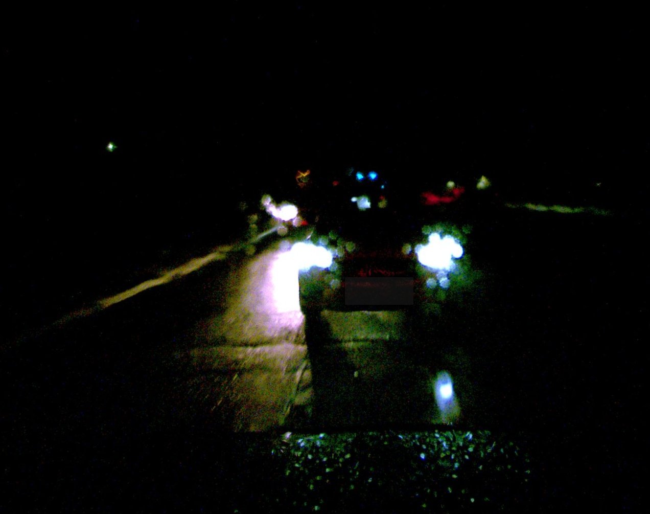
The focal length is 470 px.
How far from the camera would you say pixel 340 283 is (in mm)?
5064

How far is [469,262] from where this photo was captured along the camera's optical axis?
10.3 m

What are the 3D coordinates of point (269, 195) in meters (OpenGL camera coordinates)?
(-7.86, 8.81, -67.27)

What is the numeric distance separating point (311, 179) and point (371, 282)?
222 ft

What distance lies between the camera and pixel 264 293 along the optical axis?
26.7 feet

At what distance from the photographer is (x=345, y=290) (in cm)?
515

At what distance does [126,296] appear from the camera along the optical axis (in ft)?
26.1

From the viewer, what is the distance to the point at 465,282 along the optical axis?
826 centimetres

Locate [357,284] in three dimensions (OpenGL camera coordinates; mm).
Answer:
(371, -310, -5321)

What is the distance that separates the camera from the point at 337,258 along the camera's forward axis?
5225 millimetres

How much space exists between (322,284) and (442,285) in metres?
1.42

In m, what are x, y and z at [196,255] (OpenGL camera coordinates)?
(-3.10, 0.06, -11.87)

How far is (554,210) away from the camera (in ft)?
66.9

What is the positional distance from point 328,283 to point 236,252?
9.12 metres

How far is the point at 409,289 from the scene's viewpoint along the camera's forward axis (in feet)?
17.2

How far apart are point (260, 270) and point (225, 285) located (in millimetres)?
1471

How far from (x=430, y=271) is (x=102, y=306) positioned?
483 centimetres
